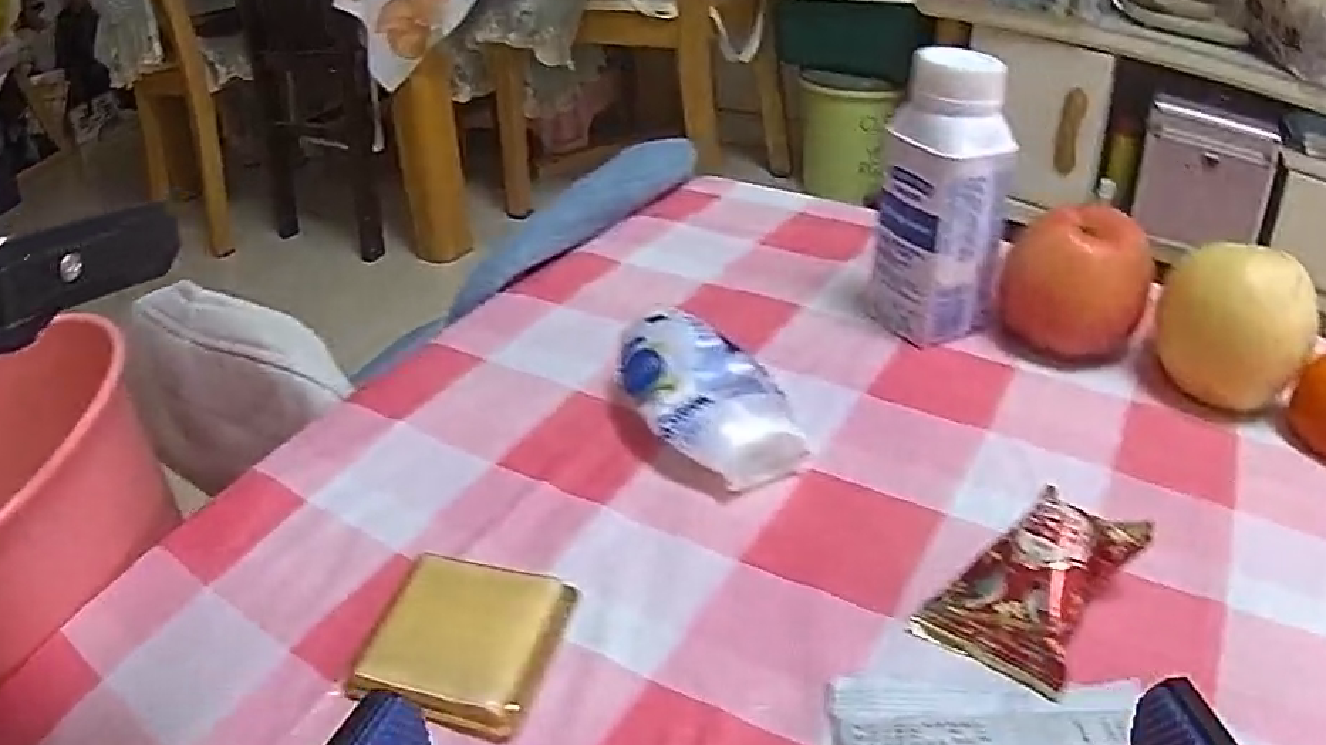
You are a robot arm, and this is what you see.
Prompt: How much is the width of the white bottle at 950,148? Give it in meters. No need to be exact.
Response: 0.06

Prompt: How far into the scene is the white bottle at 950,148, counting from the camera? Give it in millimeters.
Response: 352

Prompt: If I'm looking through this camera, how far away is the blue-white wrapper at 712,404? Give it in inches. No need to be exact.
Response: 13

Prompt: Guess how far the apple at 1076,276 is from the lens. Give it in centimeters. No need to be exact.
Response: 38

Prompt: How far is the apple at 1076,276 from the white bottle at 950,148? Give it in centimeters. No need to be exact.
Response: 8

